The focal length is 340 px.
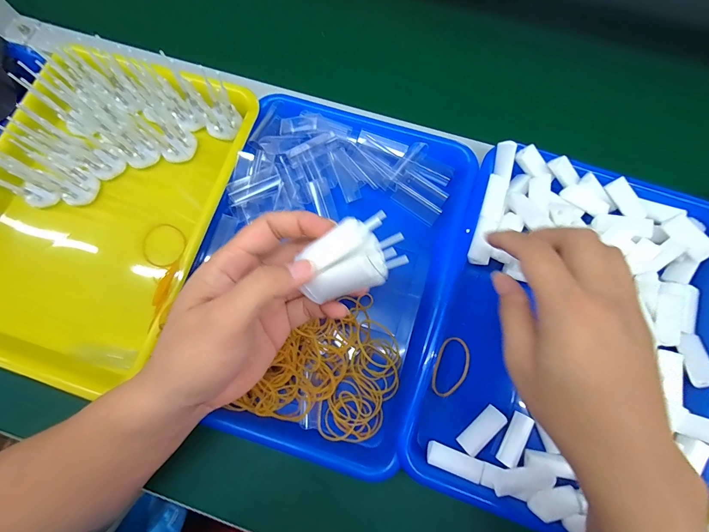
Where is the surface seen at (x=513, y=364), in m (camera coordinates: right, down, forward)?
(0.107, 0.066, 0.230)

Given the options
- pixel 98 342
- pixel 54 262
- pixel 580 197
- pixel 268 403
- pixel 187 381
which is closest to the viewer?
pixel 187 381

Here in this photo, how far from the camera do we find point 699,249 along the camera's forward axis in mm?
319

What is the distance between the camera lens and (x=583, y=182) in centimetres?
34.0

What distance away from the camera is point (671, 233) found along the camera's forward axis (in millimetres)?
322

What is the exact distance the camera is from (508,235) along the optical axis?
0.839 ft

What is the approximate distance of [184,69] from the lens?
1.125 ft

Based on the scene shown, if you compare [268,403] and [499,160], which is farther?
[499,160]

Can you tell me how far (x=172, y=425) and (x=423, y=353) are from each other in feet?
0.664

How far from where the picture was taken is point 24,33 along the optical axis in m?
0.438

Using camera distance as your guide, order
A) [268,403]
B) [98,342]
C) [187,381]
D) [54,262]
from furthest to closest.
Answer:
1. [98,342]
2. [54,262]
3. [268,403]
4. [187,381]

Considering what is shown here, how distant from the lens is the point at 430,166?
360 mm

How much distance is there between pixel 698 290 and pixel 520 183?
0.623 ft

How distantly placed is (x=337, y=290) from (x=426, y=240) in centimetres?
16.7

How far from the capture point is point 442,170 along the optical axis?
1.183ft

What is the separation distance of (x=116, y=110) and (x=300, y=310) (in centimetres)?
31.0

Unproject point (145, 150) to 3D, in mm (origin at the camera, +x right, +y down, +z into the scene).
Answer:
(-226, -125, 370)

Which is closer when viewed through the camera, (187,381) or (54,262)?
(187,381)

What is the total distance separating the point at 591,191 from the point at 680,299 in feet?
0.411

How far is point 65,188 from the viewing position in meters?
0.343

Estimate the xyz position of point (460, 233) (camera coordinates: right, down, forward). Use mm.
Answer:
(102, -31, 329)

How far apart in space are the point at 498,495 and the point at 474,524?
3.8 cm

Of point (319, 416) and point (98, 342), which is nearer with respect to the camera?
point (319, 416)
